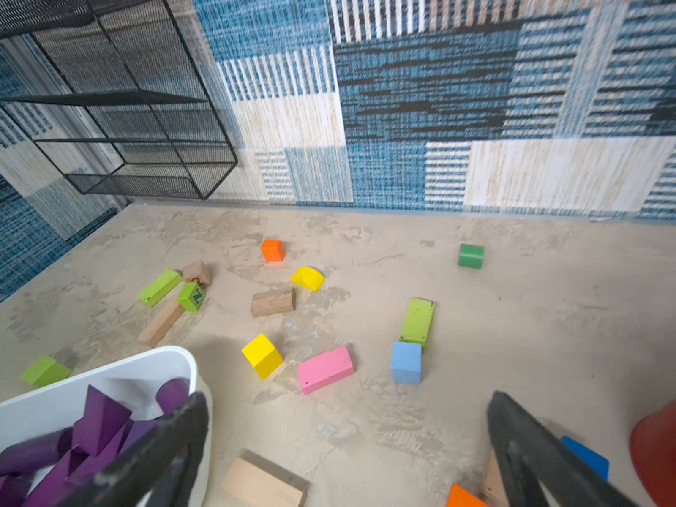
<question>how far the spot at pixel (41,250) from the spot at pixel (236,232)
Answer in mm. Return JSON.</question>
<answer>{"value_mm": 470}</answer>
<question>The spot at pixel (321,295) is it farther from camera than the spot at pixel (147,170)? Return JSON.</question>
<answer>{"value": false}</answer>
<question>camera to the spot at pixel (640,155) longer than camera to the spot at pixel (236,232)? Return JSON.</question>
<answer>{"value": false}</answer>
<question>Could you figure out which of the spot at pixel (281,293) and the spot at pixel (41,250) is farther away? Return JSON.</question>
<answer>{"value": "spot at pixel (41,250)"}</answer>
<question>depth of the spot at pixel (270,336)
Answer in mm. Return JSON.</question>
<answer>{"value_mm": 387}</answer>
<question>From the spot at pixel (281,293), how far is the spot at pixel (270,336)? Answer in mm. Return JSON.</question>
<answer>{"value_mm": 59}</answer>
